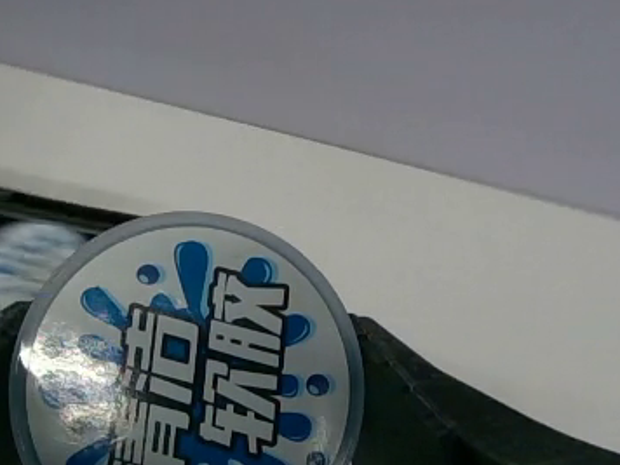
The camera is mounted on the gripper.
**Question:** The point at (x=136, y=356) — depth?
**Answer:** 118 millimetres

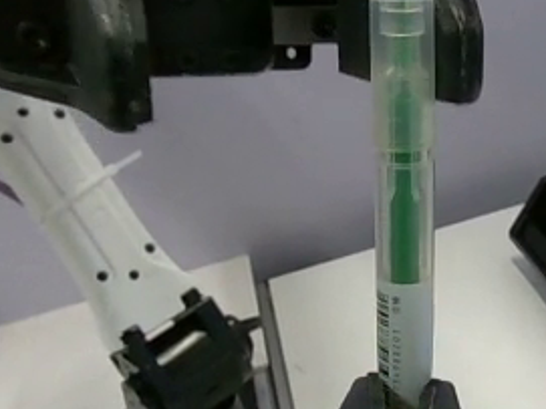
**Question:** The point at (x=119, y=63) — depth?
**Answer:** 112 millimetres

